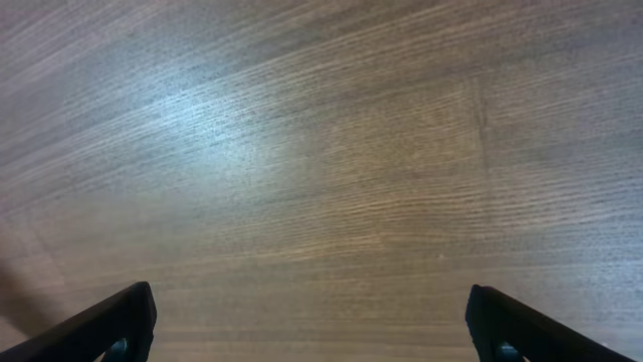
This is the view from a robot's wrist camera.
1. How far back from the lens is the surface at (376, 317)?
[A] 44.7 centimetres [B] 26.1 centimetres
B
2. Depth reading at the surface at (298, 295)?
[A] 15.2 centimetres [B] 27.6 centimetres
B
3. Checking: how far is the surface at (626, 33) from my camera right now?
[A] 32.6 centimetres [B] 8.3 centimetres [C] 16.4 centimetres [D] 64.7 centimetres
C
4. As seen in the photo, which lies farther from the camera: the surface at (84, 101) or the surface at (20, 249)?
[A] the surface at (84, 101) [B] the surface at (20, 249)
B
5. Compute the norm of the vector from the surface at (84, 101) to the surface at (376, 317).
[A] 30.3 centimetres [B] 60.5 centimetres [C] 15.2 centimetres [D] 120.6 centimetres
A
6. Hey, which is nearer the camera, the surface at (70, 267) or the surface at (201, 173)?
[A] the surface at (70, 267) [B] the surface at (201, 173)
B
